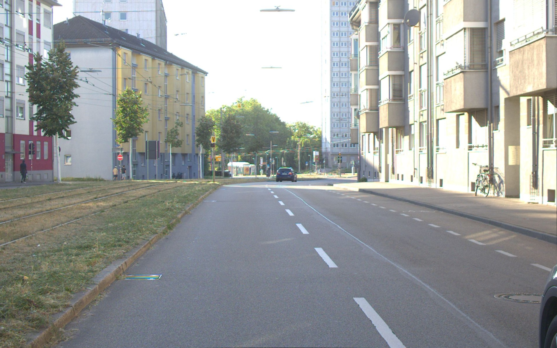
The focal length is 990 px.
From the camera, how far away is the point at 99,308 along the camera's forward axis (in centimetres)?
994

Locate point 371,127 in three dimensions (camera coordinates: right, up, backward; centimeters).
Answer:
(612, 275, -6419)

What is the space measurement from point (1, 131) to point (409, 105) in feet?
113

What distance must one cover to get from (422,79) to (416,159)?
4670 mm

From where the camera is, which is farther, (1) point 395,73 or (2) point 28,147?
(2) point 28,147

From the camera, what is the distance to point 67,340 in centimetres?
812

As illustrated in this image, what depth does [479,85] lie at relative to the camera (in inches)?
1326

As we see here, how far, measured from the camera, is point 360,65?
7814 centimetres

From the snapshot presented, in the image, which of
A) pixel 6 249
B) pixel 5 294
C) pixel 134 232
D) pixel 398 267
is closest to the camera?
pixel 5 294

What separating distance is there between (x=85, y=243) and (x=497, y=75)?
20505 millimetres

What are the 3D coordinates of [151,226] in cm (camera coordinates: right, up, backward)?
(-238, -106, -1892)

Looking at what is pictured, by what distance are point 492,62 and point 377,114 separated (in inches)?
1154

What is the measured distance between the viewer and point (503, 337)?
8.35m

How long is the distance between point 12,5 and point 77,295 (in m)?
69.8

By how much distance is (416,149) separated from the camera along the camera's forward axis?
51492 mm

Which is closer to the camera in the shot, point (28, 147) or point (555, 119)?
point (555, 119)

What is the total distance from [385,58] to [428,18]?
1531 centimetres

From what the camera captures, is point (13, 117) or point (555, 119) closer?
point (555, 119)

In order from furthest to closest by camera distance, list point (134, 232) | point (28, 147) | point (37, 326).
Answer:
point (28, 147) → point (134, 232) → point (37, 326)

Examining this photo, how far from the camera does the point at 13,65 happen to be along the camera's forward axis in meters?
76.1

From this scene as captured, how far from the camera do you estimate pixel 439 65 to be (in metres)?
44.4

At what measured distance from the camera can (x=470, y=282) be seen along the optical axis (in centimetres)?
1196

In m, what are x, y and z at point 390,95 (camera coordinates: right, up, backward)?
(6.36, 4.14, -55.58)
